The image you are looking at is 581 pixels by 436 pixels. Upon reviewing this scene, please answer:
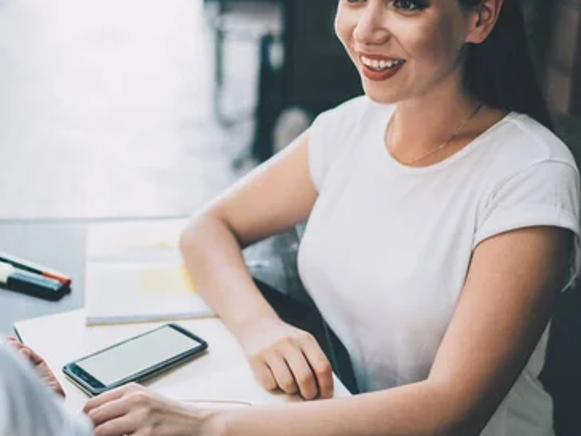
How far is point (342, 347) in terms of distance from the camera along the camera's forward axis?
1.19 m

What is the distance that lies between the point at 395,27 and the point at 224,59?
13.6 ft

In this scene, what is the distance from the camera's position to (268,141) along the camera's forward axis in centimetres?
360

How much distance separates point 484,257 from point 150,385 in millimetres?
414

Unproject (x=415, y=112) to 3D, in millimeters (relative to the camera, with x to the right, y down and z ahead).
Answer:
(172, -145, 1156)

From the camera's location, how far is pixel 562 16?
2633 mm

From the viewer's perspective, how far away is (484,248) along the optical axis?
3.28ft

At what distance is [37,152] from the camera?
3.80 metres

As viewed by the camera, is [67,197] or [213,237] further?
[67,197]

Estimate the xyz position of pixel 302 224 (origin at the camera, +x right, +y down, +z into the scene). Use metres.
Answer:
(0.02, 0.01, 1.42)

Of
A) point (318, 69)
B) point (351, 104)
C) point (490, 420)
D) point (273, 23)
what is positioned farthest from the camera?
point (273, 23)

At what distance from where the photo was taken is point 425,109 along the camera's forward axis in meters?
1.15

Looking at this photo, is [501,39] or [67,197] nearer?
[501,39]

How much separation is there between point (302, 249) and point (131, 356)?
12.6 inches

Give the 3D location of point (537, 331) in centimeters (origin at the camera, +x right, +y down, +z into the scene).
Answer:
(28, 13, 98)

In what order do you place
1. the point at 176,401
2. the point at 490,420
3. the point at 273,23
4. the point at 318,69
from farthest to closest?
the point at 273,23 > the point at 318,69 > the point at 490,420 > the point at 176,401

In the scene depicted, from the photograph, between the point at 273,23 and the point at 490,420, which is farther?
the point at 273,23

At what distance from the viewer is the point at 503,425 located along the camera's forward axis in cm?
109

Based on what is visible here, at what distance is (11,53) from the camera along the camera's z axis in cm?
516

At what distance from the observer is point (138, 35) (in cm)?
564

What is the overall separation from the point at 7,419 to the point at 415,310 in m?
0.67

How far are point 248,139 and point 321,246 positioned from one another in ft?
9.22

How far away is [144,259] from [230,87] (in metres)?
3.51
